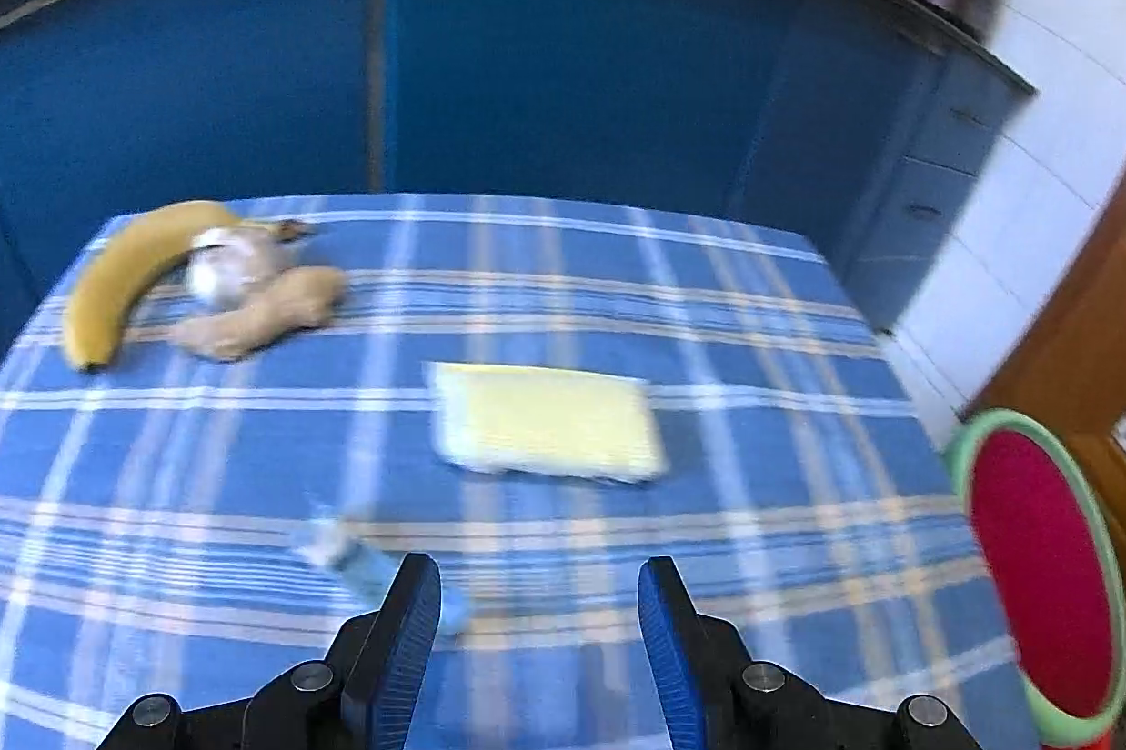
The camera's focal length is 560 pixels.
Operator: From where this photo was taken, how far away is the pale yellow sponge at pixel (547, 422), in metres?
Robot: Around 0.22m.
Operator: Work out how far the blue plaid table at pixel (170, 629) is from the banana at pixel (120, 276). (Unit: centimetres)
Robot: Around 20cm.
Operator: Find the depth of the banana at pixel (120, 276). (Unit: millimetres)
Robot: Close to 241mm.
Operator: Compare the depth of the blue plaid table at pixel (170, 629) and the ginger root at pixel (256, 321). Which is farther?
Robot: The ginger root is more distant.
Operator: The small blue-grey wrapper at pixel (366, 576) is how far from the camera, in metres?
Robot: Roughly 0.19m.
